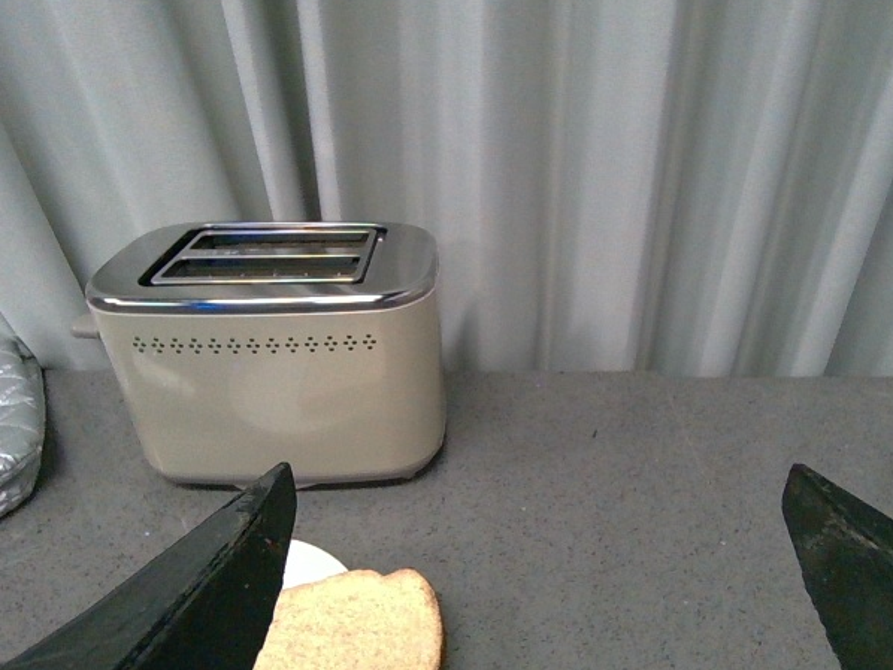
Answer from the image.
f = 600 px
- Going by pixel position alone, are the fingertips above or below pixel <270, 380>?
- In the photo, the fingertips are below pixel <270, 380>.
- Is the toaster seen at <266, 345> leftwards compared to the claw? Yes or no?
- yes
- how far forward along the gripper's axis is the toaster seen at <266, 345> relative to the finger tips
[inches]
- 11.1 in or so.
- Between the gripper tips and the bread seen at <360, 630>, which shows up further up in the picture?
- The gripper tips are further up in the picture.
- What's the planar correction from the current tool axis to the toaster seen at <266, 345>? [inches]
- Move the gripper 6.2 in left and 5.4 in down.
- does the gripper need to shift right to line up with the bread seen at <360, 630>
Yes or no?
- no
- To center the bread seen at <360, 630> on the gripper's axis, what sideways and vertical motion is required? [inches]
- The alignment correction needed for the bread seen at <360, 630> in the tool frame is 3.1 in left and 10.1 in down.
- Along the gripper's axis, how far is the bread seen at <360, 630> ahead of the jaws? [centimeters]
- 14.6 cm from the fingertips.
